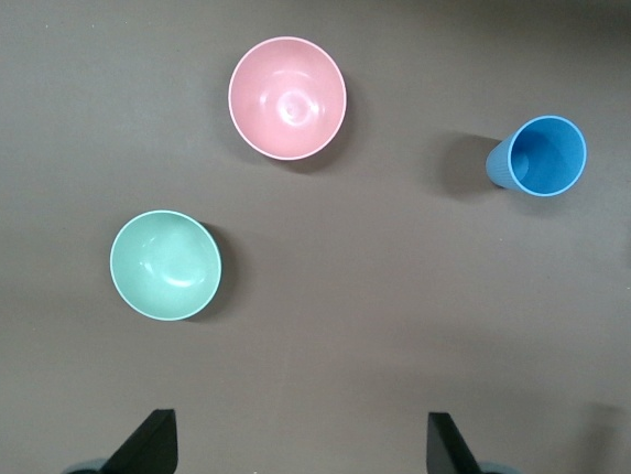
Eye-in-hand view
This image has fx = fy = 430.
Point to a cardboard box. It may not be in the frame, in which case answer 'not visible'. not visible
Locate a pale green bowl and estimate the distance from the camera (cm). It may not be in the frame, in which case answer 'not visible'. <164, 266>, 56 cm
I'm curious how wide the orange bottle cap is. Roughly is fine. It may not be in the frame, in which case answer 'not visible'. not visible
